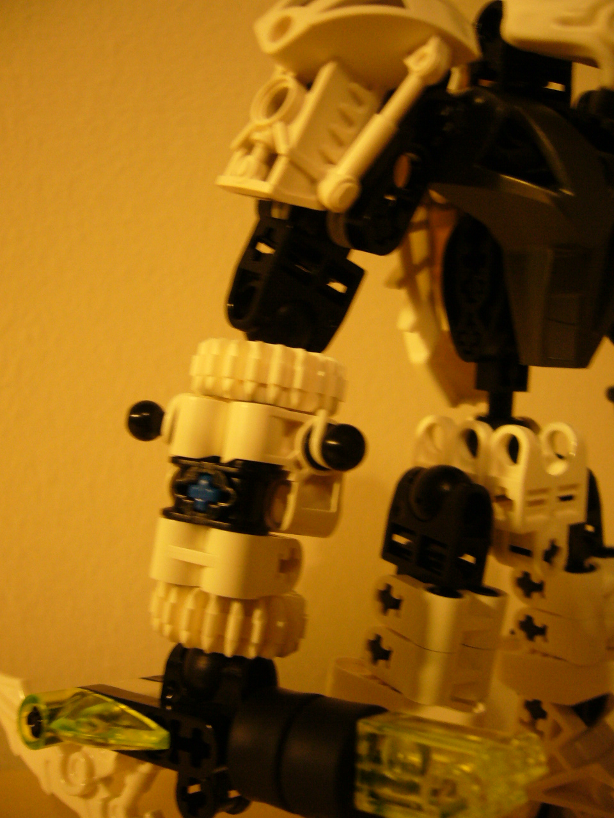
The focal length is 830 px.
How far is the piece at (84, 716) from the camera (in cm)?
12.3
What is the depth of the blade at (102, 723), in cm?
12.3
